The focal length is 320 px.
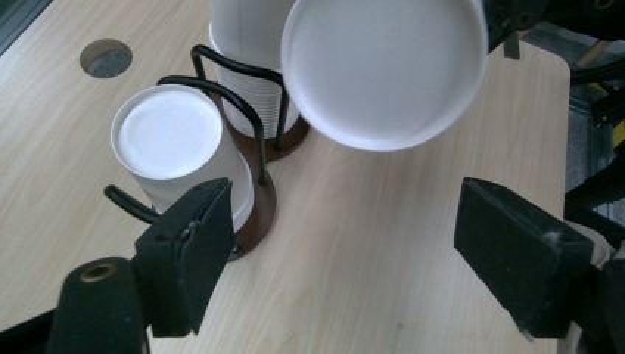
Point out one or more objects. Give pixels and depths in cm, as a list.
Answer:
- holder (254, 214): 28.7 cm

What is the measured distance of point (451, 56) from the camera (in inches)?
3.30

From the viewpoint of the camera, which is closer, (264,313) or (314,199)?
(264,313)

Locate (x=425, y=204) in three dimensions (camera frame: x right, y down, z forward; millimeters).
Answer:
(115, 28, 327)

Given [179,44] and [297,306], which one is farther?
[179,44]

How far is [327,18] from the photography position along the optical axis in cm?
8.4

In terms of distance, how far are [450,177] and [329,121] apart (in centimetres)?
28.0

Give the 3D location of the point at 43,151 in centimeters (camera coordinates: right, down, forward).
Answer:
(-24.9, -2.4, 29.3)

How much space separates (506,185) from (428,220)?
0.107 metres

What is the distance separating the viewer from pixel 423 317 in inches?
11.39

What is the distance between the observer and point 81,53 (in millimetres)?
330

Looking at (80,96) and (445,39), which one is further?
(80,96)

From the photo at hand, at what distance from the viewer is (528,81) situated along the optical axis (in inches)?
15.96

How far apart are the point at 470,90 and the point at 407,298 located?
251mm

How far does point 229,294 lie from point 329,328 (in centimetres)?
9.1

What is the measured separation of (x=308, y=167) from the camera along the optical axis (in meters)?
0.322

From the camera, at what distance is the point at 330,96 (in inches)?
3.77

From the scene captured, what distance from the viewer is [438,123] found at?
9.3 cm
